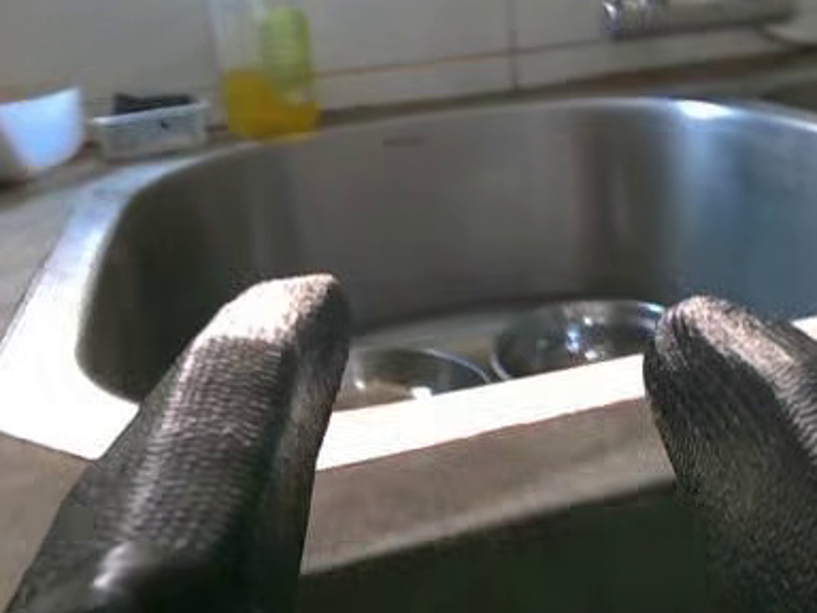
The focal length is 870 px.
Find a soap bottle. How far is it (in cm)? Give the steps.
Position in the image: (256, 9)
Edges: (214, 10), (299, 0)
Size in the image = √((299 − 214)² + (10 − 0)²) = 86 px
Actual size ≈ 6.2 cm
Distance from the camera = focal length × actual size ÷ size in the image = 870 × 6.2 ÷ 86 = 62.7 cm
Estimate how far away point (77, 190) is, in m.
0.55
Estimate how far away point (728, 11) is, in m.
0.68
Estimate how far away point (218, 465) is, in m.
0.06
